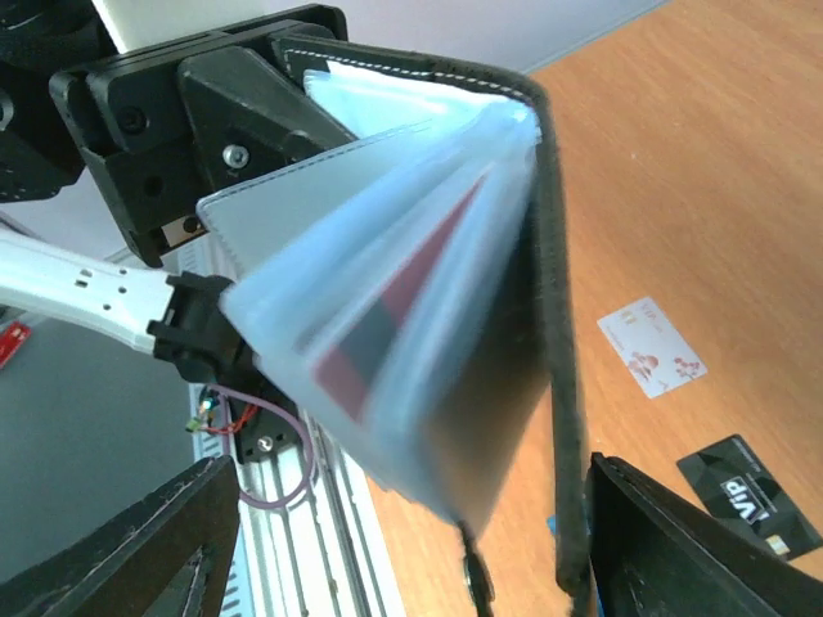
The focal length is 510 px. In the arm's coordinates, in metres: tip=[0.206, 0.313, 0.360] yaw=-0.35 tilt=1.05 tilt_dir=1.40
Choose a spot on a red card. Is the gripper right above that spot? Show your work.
Red card: at (414, 293)
Spot straight below the gripper: (411, 483)
Error right in the picture ≈ 0.009 m
Error up in the picture ≈ 0.023 m
Picture right, in the arm's axes = (cos(yaw), sin(yaw)) = (cos(-0.35), sin(-0.35)) = (0.939, -0.343)
Picture up, in the arm's axes = (-sin(yaw), cos(yaw)) = (0.343, 0.939)
Move = error right * picture right + error up * picture up = 0.009 * (0.939, -0.343) + 0.023 * (0.343, 0.939) = (0.016, 0.019) m
New position = tip + move = (0.206, 0.313) + (0.016, 0.019) = (0.222, 0.332) m
Distance to move = sqrt(0.016^2 + 0.019^2) = 0.025 m
Lined up (within 0.02 m)? 0.025 >= 0.02, so no
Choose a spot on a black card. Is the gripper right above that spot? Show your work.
Black card: at (749, 489)
Spot straight below the gripper: (411, 483)
Error right in the picture ≈ 0.155 m
Error up in the picture ≈ 0.063 m
Picture right, in the arm's axes = (cos(yaw), sin(yaw)) = (cos(-0.35), sin(-0.35)) = (0.939, -0.343)
Picture up, in the arm's axes = (-sin(yaw), cos(yaw)) = (0.343, 0.939)
Move = error right * picture right + error up * picture up = 0.155 * (0.939, -0.343) + 0.063 * (0.343, 0.939) = (0.167, 0.006) m
New position = tip + move = (0.206, 0.313) + (0.167, 0.006) = (0.373, 0.319) m
Distance to move = sqrt(0.167^2 + 0.006^2) = 0.167 m
Lined up (within 0.02 m)? 0.167 >= 0.02, so no
